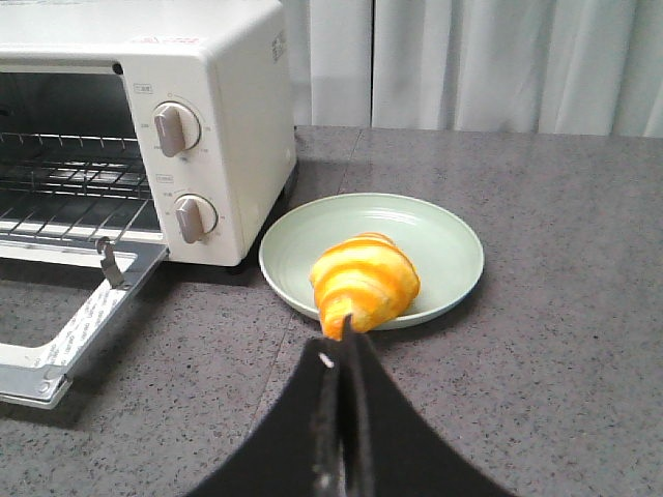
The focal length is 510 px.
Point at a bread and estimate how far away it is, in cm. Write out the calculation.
Pixel: (365, 279)
Endpoints: (316, 304), (409, 261)
Span in the image = √((409 − 316)² + (304 − 261)²) = 102 px
Actual span ≈ 7.5 cm
Depth = focal length × actual span / span in the image = 510 × 7.5 / 102 = 37.5 cm
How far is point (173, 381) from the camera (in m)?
0.36
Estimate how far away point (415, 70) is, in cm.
70.8
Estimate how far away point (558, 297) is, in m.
0.43
